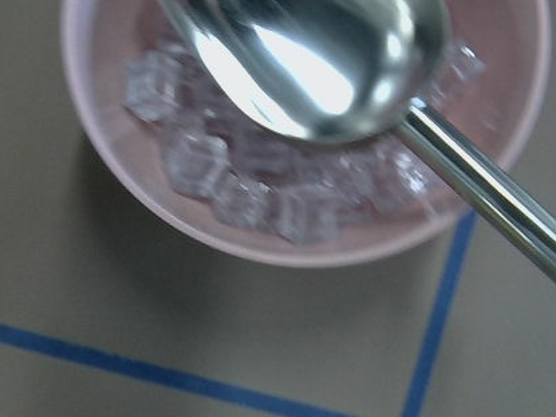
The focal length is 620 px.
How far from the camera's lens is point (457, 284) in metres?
0.348

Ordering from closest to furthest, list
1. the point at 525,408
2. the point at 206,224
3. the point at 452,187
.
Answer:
1. the point at 452,187
2. the point at 206,224
3. the point at 525,408

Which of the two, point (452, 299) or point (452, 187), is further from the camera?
point (452, 299)

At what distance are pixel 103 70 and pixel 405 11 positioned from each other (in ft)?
0.441

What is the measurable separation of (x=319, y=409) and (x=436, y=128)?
0.581 feet

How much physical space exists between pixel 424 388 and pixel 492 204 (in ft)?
0.483

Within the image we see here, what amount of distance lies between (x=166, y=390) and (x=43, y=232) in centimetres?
10.9

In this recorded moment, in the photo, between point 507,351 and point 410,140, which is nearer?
point 410,140

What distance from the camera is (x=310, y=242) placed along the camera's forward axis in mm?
285

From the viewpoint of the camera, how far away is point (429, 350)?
1.129 ft

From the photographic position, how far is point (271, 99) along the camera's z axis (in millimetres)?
261

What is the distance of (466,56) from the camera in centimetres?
30.2

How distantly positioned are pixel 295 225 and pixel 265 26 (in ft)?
0.294

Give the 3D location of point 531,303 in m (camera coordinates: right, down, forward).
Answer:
(0.146, 0.055, 0.348)

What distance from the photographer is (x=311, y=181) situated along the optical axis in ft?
0.965

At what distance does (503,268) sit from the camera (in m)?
0.349

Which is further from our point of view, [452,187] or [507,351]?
[507,351]

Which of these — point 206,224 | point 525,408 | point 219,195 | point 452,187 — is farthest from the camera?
point 525,408

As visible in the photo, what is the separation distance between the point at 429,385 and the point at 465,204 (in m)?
0.136

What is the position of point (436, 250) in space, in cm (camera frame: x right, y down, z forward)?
(9.0, 2.4, 34.9)

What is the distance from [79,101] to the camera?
0.839 ft

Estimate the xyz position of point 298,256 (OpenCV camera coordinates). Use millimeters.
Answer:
(8, 20, 251)

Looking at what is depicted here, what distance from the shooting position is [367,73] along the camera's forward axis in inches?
10.38
